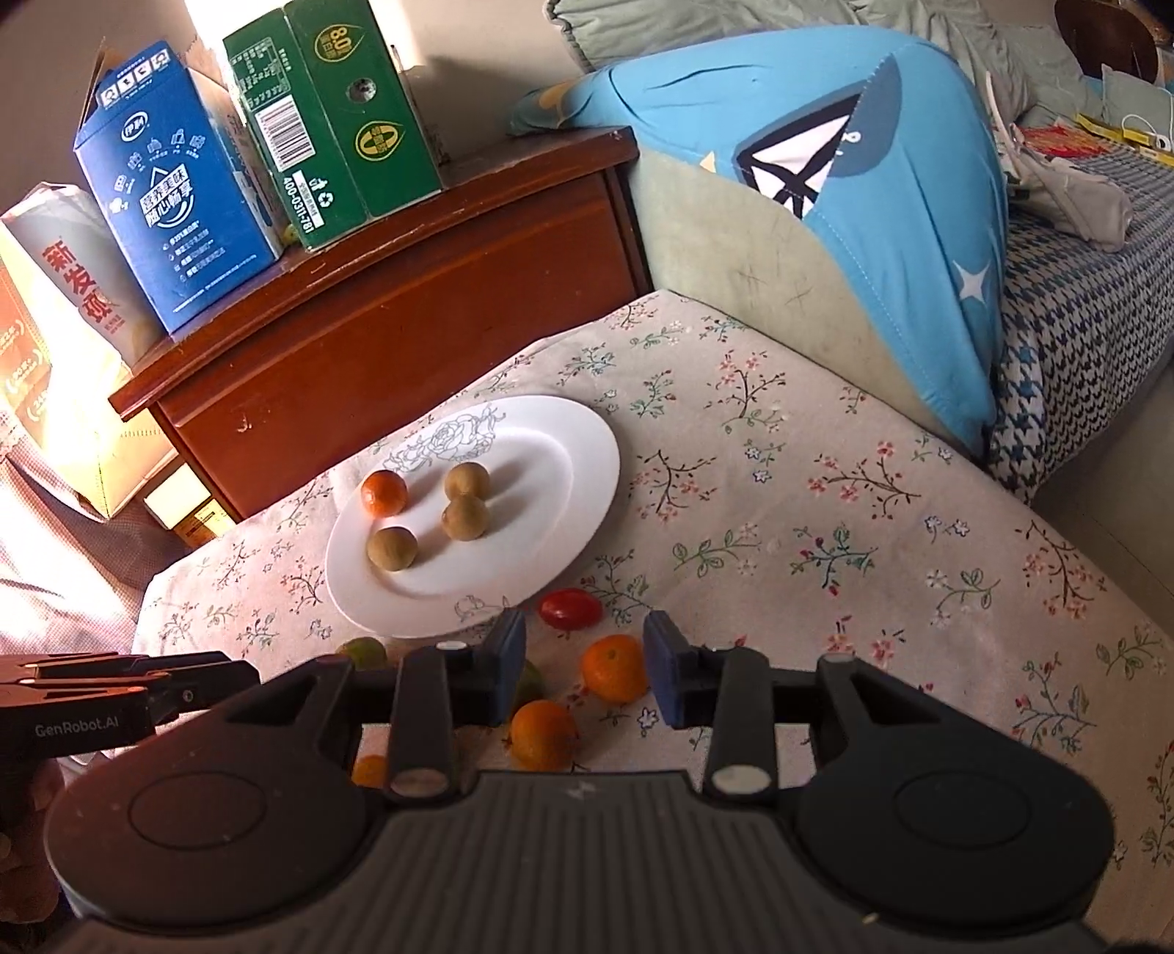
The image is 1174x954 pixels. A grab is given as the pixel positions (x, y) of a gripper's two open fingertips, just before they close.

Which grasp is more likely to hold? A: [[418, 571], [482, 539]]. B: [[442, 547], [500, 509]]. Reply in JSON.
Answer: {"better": "B", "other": "slips"}

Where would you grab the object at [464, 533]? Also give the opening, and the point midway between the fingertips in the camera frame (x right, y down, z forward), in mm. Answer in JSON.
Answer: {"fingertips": [[438, 542], [502, 511]], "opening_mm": 44, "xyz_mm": [-65, 20, 322]}

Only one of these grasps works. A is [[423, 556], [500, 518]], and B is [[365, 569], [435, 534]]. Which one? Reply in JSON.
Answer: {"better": "B", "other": "finger_hits_object"}

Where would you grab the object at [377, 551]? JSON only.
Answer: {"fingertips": [[367, 579], [436, 543]]}

